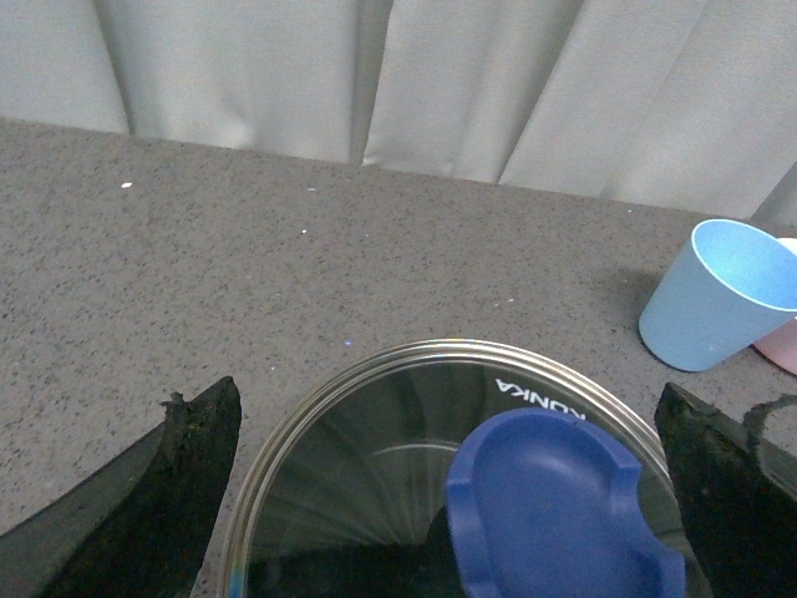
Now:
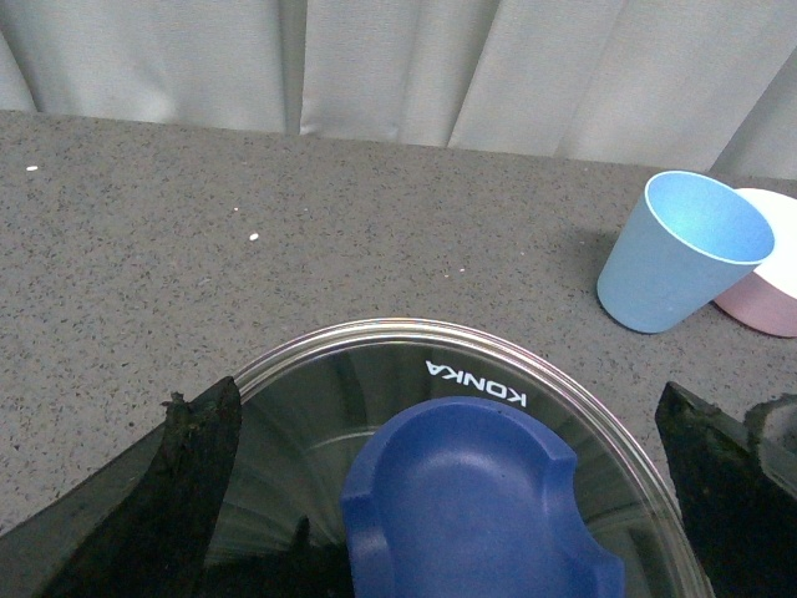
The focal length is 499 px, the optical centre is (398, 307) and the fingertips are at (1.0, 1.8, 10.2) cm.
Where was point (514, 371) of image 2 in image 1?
[571, 395]
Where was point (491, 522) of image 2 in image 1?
[567, 516]
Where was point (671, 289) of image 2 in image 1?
[713, 331]
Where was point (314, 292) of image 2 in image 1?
[374, 312]
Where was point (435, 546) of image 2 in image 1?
[520, 531]
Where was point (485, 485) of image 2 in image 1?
[561, 485]
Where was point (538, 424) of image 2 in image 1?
[608, 436]
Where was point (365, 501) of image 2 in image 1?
[465, 488]
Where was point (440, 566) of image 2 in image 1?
[525, 549]
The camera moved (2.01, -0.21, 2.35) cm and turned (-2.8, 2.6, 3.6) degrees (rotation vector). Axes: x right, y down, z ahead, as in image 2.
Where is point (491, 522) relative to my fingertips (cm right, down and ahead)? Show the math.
Match in image 1: (567, 516)
Lens distortion: small
With the camera's turn undone = (567, 516) rotated by (2.8, -2.6, -3.6) degrees = (551, 475)
Shift in x = 551 - 491 = 60 px
Pixels from centre = 551 - 398 = 153 px
Depth = (focal length · move right - pixels from centre · move ahead) / shift = (499 · 2.01 - 153 · 2.35) / 60 = (1002.99 - 359.55) / 60 = 643.44 / 60 = 10.7 cm
Right of the camera = (x - centre x) · depth / focal length = (491 - 398) · 10.7 / 499 = 2.0 cm
Down from the camera = (y - centre y) · depth / focal length = (522 - 307) · 10.7 / 499 = 4.6 cm
Offset = (right, down, depth) - fingertips = (2.0, 4.6, 10.7) - (1.0, 1.8, 10.2) = (1.0, 2.8, 0.5) cm
Would closing now pinch that exact spot? no
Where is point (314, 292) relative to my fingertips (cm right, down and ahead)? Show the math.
Match in image 1: (374, 312)
Lens distortion: small
With the camera's turn undone = (374, 312) rotated by (2.8, -2.6, -3.6) degrees = (351, 290)
Shift in x = 351 - 314 = 37 px
Pixels from centre = 351 - 398 = -47 px
Depth = (focal length · move right - pixels from centre · move ahead) / shift = (499 · 2.01 - (-47) · 2.35) / 37 = (1002.99 - (-110.45)) / 37 = 1113.44 / 37 = 30.1 cm
Right of the camera = (x - centre x) · depth / focal length = (314 - 398) · 30.1 / 499 = -5.1 cm
Down from the camera = (y - centre y) · depth / focal length = (292 - 307) · 30.1 / 499 = -0.9 cm
Offset = (right, down, depth) - fingertips = (-5.1, -0.9, 30.1) - (1.0, 1.8, 10.2) = (-6.1, -2.7, 19.9) cm
Would closing now pinch that exact spot? no
